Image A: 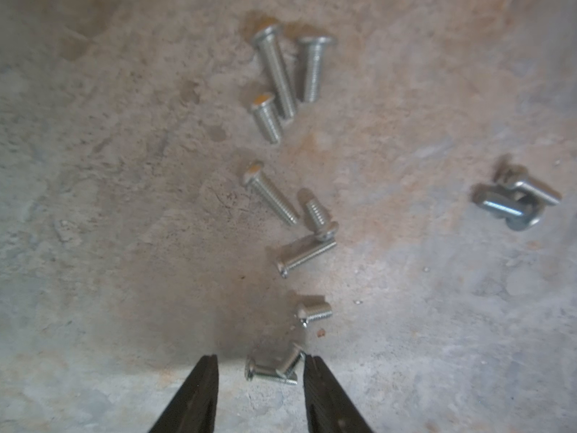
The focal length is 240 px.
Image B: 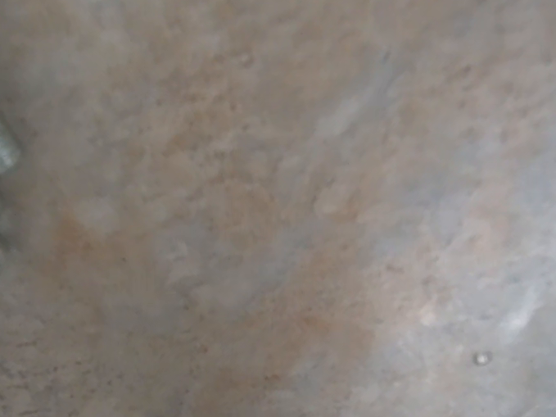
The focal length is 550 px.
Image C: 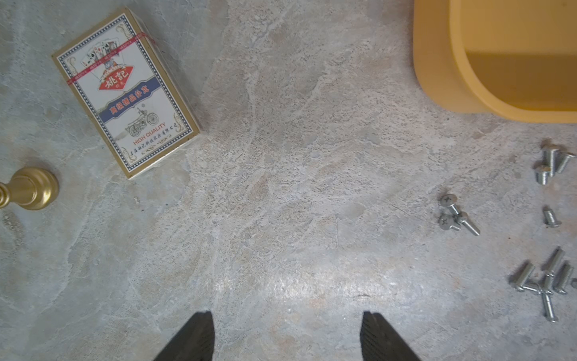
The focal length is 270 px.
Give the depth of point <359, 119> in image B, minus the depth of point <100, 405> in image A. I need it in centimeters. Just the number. -2.2
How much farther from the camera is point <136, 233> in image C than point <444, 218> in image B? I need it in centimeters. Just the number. 12.9
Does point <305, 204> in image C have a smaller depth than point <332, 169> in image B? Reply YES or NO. NO.
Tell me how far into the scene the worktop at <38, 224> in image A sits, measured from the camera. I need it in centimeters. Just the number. 7.3
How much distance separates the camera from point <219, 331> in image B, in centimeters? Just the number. 7.8
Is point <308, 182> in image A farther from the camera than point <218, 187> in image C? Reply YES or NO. NO.
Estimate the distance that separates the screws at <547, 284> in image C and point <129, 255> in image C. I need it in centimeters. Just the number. 32.7
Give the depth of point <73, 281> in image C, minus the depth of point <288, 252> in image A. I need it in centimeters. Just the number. 12.4
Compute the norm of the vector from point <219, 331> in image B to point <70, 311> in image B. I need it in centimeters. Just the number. 2.1
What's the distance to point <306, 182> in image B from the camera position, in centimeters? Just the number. 7.3
